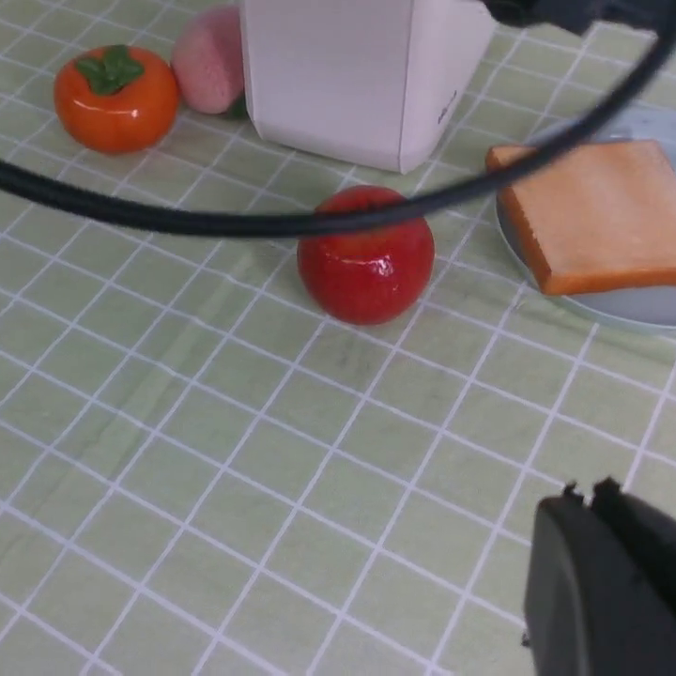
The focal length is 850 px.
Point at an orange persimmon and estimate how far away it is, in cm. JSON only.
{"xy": [116, 97], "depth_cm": 60.1}
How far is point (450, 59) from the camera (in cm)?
53.5
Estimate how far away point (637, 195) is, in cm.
51.4
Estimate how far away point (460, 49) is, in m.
0.554
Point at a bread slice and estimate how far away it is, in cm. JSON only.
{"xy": [613, 231], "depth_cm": 49.7}
